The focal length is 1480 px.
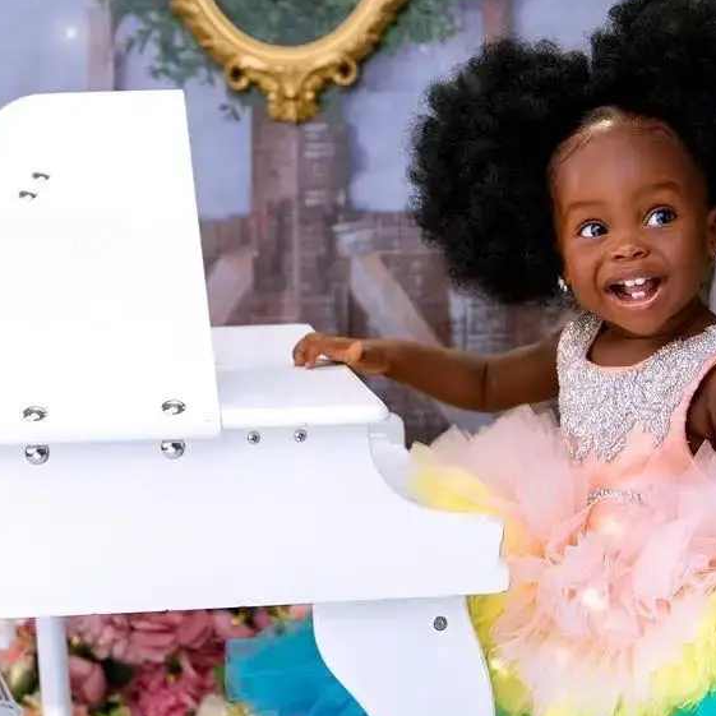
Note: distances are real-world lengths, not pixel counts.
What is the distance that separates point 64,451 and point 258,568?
26 centimetres

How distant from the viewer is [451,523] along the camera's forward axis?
1775 millimetres

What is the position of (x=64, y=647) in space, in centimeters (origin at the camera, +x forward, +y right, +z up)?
(245, -48, -47)

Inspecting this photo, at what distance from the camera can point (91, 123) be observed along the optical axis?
84.5 inches

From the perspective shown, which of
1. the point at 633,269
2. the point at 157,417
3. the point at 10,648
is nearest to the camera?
the point at 157,417

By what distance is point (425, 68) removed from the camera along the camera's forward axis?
3423mm

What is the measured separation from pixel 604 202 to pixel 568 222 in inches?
2.7

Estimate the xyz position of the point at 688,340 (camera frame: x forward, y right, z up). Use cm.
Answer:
(208, 47, 3)

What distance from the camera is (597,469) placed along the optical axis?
6.75 feet

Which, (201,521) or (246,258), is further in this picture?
(246,258)

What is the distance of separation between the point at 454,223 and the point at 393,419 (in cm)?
33

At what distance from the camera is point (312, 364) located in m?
2.24

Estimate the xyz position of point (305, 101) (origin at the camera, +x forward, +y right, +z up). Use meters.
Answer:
(3.42, -0.12, 0.58)

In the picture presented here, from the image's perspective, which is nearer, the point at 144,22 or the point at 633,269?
the point at 633,269

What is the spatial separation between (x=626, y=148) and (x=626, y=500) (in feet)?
1.60

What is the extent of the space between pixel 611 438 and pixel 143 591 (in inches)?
28.1

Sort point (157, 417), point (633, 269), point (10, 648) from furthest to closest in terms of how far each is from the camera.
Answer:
point (10, 648) → point (633, 269) → point (157, 417)

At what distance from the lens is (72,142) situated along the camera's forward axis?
7.00ft

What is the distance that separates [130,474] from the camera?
1752 millimetres

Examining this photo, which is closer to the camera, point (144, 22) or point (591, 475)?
point (591, 475)

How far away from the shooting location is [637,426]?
6.78 feet

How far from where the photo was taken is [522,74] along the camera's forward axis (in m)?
2.23

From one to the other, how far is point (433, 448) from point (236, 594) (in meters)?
0.68
